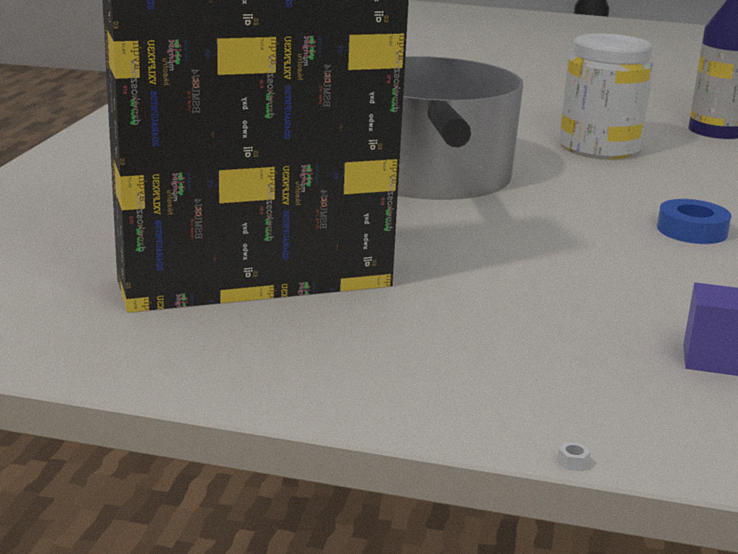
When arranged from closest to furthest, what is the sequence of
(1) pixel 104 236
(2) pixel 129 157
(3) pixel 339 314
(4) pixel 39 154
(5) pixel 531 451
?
(5) pixel 531 451 < (2) pixel 129 157 < (3) pixel 339 314 < (1) pixel 104 236 < (4) pixel 39 154

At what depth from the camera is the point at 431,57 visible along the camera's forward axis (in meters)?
1.160

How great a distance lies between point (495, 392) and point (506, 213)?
1.080 feet

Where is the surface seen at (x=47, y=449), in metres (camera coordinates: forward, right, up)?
(2.063, -0.587, -0.314)

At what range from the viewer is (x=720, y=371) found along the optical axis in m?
0.761

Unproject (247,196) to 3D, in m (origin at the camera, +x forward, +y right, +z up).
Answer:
(0.799, -0.086, 0.057)

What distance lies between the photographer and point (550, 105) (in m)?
1.368

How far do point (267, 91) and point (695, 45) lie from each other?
1.131m

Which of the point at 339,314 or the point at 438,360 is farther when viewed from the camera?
the point at 339,314

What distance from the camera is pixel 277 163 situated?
2.613 ft

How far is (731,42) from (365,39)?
60.4cm

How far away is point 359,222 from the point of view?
83.6 centimetres

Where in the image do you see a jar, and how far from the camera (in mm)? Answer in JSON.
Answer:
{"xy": [606, 96], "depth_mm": 1151}

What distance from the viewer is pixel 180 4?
2.398ft

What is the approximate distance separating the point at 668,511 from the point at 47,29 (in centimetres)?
431.1

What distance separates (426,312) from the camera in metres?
0.828

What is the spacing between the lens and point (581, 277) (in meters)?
0.899
